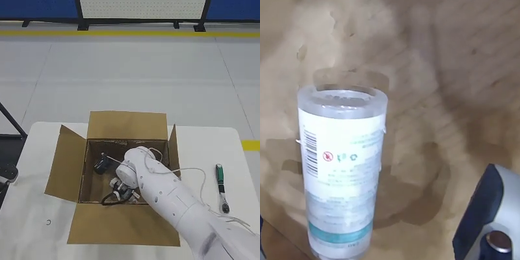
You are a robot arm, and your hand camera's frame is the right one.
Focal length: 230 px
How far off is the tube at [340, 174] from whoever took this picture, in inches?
4.0 in
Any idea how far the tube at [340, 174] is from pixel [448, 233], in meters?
0.107 m
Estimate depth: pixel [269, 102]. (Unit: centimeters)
12.8 cm
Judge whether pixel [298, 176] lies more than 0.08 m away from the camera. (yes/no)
Yes
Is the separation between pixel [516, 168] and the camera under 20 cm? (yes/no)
Yes
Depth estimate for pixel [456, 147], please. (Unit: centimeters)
13.7 cm
